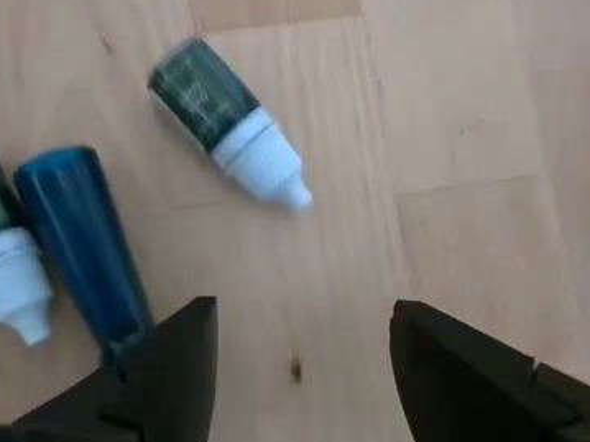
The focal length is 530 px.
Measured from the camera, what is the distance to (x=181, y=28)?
0.139 meters

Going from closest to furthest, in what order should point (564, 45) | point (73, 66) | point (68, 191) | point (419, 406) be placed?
point (419, 406) → point (68, 191) → point (73, 66) → point (564, 45)

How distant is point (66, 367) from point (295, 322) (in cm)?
5.8

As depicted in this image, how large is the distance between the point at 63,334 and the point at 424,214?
9.9 centimetres

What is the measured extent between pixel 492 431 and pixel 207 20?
118 mm

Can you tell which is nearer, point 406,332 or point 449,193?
point 406,332

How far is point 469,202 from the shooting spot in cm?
15.1

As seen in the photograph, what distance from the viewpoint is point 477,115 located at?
0.505 ft

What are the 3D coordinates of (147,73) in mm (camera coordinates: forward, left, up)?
(136, 39, 39)

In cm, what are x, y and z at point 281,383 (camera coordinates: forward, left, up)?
(13.5, 0.4, -4.2)

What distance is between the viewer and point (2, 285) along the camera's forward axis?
0.112 metres

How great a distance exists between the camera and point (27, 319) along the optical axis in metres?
0.116

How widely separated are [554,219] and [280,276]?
8.0 centimetres

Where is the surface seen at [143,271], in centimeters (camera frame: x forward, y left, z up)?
(13.1, 3.8, -1.3)

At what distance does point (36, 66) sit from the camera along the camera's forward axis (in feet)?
0.429

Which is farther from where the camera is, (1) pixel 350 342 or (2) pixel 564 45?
(2) pixel 564 45

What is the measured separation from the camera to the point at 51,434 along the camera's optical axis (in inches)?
1.46

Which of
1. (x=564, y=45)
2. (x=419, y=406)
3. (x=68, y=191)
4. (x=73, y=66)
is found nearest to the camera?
(x=419, y=406)

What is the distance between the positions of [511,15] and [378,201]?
0.228 feet

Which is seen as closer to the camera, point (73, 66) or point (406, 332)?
point (406, 332)

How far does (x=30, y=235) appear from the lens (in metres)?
0.117

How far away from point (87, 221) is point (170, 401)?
6.0 cm

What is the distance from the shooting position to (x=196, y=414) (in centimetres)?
8.2
